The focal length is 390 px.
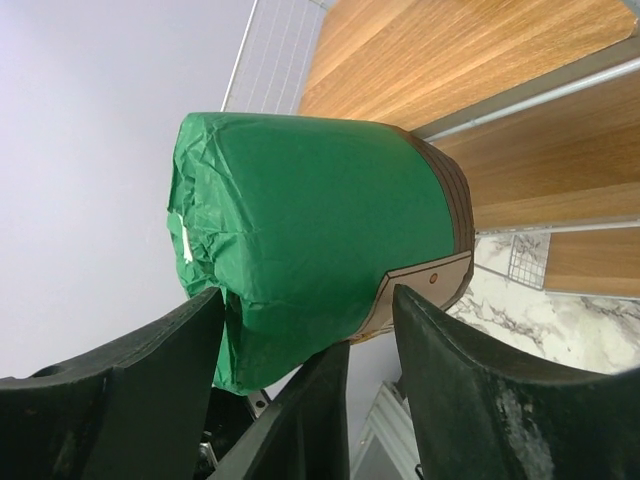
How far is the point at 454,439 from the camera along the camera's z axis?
0.074 metres

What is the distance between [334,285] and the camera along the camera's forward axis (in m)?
0.133

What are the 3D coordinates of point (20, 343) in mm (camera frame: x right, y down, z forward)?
(-420, 141, 539)

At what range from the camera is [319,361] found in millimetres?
162

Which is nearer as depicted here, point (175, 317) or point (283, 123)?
point (175, 317)

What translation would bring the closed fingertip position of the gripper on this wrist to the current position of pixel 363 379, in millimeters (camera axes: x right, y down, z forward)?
(88, 254, 632)

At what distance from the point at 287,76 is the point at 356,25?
96 millimetres

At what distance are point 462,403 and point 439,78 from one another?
6.35 inches

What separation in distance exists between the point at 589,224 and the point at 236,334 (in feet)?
0.873

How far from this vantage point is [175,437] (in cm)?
9.3

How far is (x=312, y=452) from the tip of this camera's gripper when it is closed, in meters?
0.077

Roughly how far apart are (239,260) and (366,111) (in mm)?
163

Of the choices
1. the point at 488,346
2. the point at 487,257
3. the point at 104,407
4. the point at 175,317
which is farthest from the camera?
the point at 487,257

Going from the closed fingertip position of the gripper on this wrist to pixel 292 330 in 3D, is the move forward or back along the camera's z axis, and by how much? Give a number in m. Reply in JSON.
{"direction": "back", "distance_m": 0.019}

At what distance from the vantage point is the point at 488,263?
651 mm

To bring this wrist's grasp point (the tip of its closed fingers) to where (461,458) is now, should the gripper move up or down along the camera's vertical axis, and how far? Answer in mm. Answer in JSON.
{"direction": "down", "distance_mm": 21}

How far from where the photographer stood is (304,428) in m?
0.166

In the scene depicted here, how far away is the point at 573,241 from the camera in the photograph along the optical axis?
0.518 meters

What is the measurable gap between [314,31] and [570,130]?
25.1cm

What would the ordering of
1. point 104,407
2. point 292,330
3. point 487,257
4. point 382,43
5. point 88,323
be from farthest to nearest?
1. point 487,257
2. point 88,323
3. point 382,43
4. point 292,330
5. point 104,407

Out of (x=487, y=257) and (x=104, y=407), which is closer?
(x=104, y=407)

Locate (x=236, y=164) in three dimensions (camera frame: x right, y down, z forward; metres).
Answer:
(-0.028, -0.025, 0.127)

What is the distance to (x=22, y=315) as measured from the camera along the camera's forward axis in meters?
0.528

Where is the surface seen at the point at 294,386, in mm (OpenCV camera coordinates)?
(-12, 59, 161)

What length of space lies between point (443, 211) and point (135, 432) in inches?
5.31

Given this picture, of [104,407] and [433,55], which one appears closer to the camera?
[104,407]

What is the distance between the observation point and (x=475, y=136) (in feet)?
1.295
